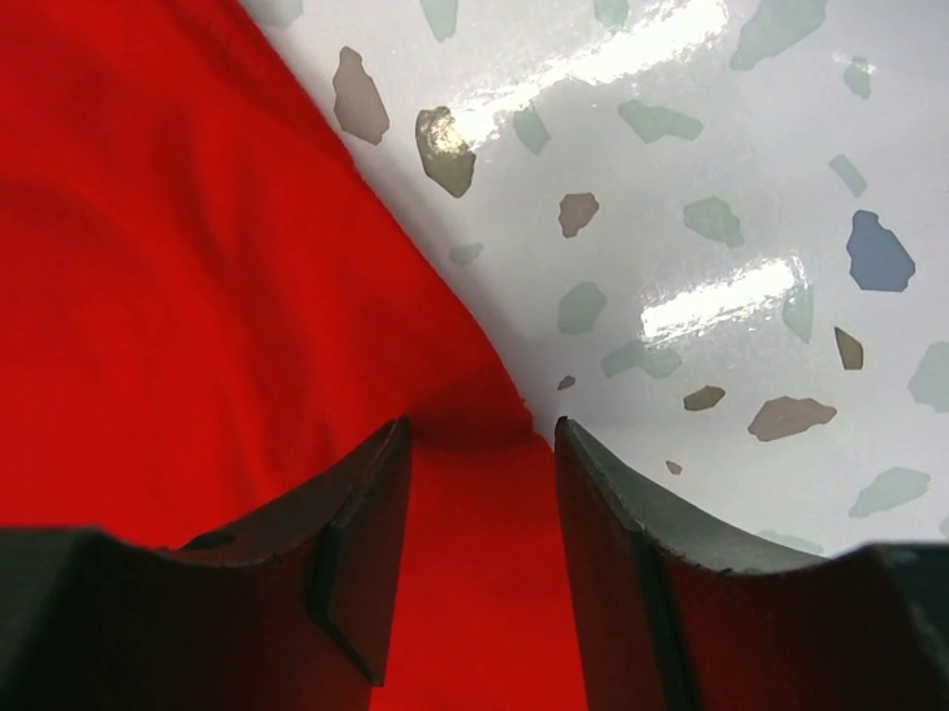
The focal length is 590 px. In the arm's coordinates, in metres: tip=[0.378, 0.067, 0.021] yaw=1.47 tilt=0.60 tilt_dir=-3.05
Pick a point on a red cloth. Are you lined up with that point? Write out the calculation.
Red cloth: pixel (218, 311)
Where the gripper would land if it went straight down: (483, 426)
Error right in the image ≈ -0.069 m
Error up in the image ≈ 0.030 m
Image right, in the arm's axes = (cos(yaw), sin(yaw)) = (cos(1.47), sin(1.47)) = (0.101, 0.995)
Image up, in the arm's axes = (-sin(yaw), cos(yaw)) = (-0.995, 0.101)
Move = error right * image right + error up * image up = -0.069 * (0.101, 0.995) + 0.030 * (-0.995, 0.101) = (-0.037, -0.066) m
Target = tip + move = (0.378, 0.067) + (-0.037, -0.066) = (0.341, 0.001) m
Distance to move = sqrt((-0.037)^2 + (-0.066)^2) = 0.076 m
Lined up (within 0.02 m)? 0.076 >= 0.02, so no
